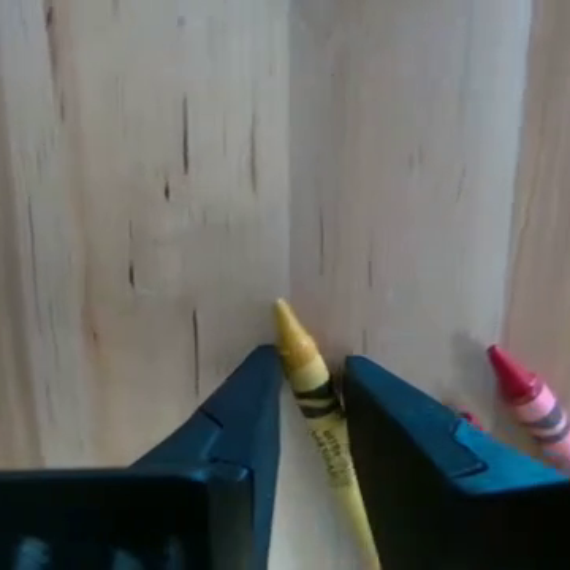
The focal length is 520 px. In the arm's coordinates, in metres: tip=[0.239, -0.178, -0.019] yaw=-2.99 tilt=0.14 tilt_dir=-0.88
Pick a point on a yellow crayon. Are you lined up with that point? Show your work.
Yellow crayon: pixel (315, 415)
Where the gripper would land: (325, 373)
Offset right in the image ~ -0.002 m
Offset up in the image ~ -0.005 m
Image right, in the arm's axes = (cos(yaw), sin(yaw)) = (cos(-2.99), sin(-2.99)) = (-0.989, -0.151)
Image up, in the arm's axes = (-sin(yaw), cos(yaw)) = (0.151, -0.989)
Move = offset right * image right + offset up * image up = -0.002 * (-0.989, -0.151) + (-0.005) * (0.151, -0.989) = (0.001, 0.005) m
Target = tip + move = (0.239, -0.178) + (0.001, 0.005) = (0.240, -0.173) m
Distance to move = sqrt(0.001**2 + 0.005**2) = 0.005 m
Lined up (within 0.02 m)? 0.005 < 0.02, so yes
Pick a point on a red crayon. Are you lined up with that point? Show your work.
Red crayon: pixel (529, 401)
Where the gripper would land: (325, 373)
Offset right in the image ~ 0.037 m
Offset up in the image ~ 0.002 m
Image right, in the arm's axes = (cos(yaw), sin(yaw)) = (cos(-2.99), sin(-2.99)) = (-0.989, -0.151)
Image up, in the arm's axes = (-sin(yaw), cos(yaw)) = (0.151, -0.989)
Move = offset right * image right + offset up * image up = 0.037 * (-0.989, -0.151) + 0.002 * (0.151, -0.989) = (-0.036, -0.008) m
Target = tip + move = (0.239, -0.178) + (-0.036, -0.008) = (0.203, -0.186) m
Distance to move = sqrt((-0.036)**2 + (-0.008)**2) = 0.037 m
Lined up (within 0.02 m)? 0.037 >= 0.02, so no
